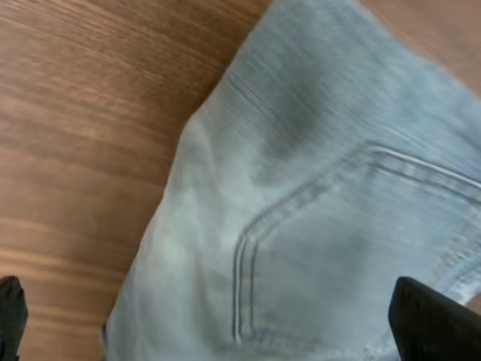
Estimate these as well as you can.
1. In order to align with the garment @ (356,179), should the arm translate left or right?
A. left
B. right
B
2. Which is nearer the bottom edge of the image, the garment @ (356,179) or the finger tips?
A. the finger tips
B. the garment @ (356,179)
A
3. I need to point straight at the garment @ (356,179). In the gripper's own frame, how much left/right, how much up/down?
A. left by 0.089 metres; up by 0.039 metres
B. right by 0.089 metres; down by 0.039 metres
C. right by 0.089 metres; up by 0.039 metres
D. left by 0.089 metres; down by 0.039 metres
B
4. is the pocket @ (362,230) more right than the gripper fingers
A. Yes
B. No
A
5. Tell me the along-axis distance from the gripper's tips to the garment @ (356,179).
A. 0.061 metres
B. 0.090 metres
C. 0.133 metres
C
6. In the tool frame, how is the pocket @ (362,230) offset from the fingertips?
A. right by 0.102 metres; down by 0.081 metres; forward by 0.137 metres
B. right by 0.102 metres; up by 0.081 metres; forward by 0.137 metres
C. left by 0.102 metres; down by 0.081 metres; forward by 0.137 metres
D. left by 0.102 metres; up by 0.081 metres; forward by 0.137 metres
A
